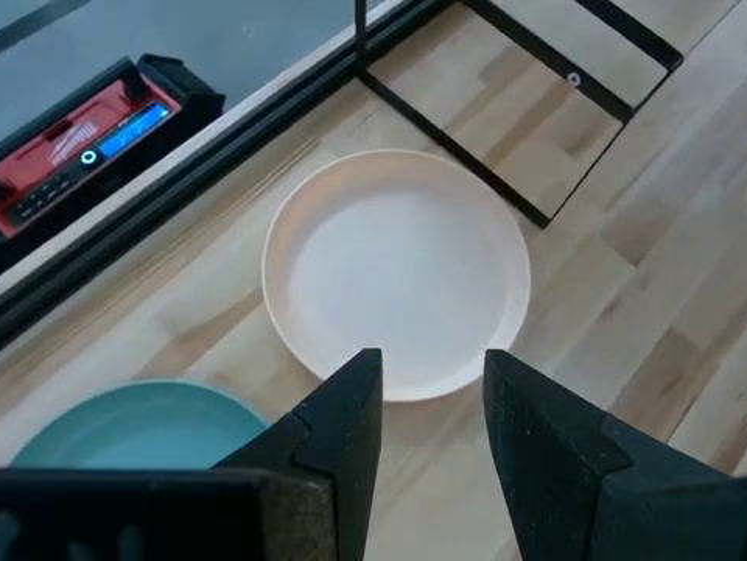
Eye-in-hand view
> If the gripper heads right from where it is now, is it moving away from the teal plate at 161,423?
yep
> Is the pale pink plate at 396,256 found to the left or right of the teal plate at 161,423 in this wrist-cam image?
right
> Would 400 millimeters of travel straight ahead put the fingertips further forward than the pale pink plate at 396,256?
yep
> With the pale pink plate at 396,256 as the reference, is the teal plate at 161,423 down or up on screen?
down
